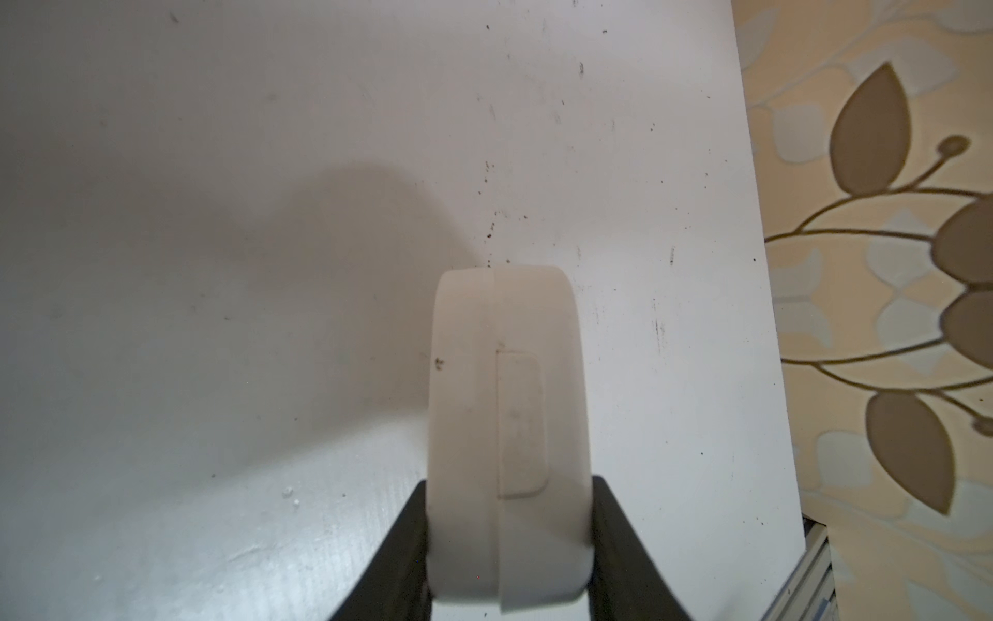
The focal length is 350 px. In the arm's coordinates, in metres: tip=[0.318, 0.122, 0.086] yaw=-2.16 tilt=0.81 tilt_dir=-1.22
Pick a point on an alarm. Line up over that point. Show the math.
Alarm: at (510, 430)
Where the gripper would land: (503, 504)
Offset right in the image ≈ -0.008 m (as if seen from straight overhead; perspective puts the point's pixel right of the landing spot)
Offset up in the image ≈ 0.021 m
Image right, in the arm's axes = (cos(yaw), sin(yaw)) = (cos(-2.16), sin(-2.16)) = (-0.556, -0.831)
Image up, in the arm's axes = (-sin(yaw), cos(yaw)) = (0.831, -0.556)
Move = offset right * image right + offset up * image up = -0.008 * (-0.556, -0.831) + 0.021 * (0.831, -0.556) = (0.022, -0.005) m
Target = tip + move = (0.318, 0.122) + (0.022, -0.005) = (0.340, 0.117) m
Length of the move = sqrt(0.022^2 + (-0.005)^2) = 0.023 m
Lined up before moving (within 0.02 m)? 0.023 >= 0.02, so no
